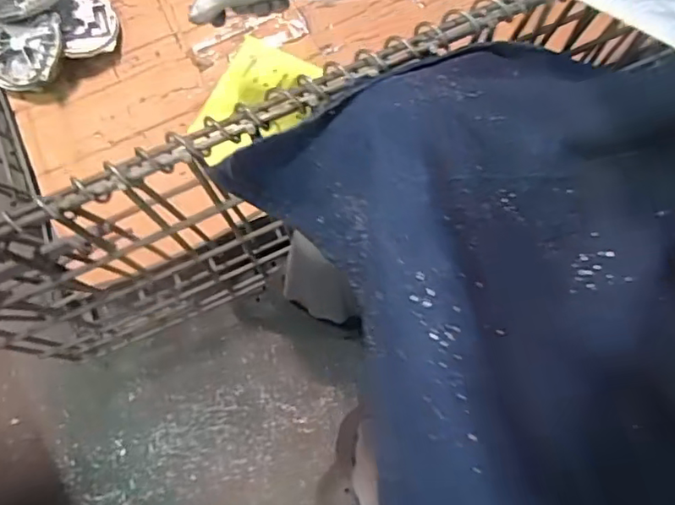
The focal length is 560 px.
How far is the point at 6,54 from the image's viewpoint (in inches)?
28.77

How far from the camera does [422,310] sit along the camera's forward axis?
0.350m

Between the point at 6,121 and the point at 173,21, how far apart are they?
272mm

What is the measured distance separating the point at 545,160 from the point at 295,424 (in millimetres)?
565

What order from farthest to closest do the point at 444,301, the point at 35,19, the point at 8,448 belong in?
the point at 8,448
the point at 35,19
the point at 444,301

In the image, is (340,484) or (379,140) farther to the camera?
(340,484)

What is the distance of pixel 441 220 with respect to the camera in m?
0.358

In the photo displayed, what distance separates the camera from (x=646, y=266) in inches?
17.02

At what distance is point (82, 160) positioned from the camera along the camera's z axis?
2.464 feet

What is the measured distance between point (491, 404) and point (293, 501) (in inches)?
21.73

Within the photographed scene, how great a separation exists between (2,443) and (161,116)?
519 mm

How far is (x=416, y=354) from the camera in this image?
1.142 feet

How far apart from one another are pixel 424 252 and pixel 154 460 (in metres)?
0.630

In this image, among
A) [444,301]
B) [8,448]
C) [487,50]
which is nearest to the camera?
[444,301]

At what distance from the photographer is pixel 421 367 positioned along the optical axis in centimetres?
34.6

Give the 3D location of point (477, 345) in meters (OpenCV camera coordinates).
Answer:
(0.085, 0.055, 0.354)

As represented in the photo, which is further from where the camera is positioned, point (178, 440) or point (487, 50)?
point (178, 440)

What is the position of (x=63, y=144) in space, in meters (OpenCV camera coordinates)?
(-0.382, -0.152, 0.755)

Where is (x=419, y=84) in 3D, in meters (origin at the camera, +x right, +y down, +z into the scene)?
(0.056, -0.116, 0.373)

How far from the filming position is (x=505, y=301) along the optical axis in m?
0.386

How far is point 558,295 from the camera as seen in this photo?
1.359 feet

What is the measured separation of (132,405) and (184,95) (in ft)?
1.488

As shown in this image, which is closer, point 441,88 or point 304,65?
point 441,88
